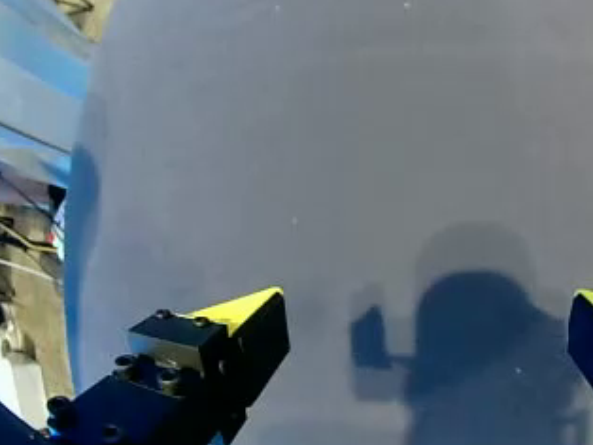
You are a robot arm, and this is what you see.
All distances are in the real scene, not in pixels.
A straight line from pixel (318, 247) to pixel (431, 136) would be 10.0 centimetres long.
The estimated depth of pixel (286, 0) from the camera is 29.1 centimetres.
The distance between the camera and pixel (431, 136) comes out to 22.9 centimetres.
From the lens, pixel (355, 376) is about 23.7 centimetres away.
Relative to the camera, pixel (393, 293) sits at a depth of 23.1 centimetres.
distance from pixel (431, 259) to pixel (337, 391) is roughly 10.6 centimetres
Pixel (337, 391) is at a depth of 24.2 centimetres.
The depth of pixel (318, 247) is 25.4 centimetres.
